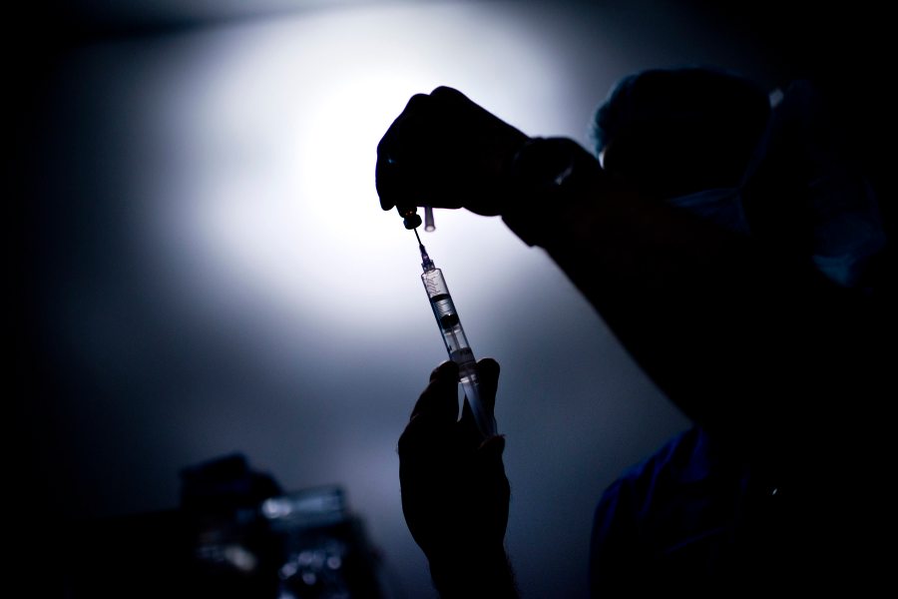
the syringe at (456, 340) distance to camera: 43.7 cm
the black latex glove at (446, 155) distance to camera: 36.6 cm
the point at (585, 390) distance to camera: 61.9 cm
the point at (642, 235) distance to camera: 26.6 cm
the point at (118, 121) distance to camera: 63.0 cm
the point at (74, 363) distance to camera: 57.6 cm
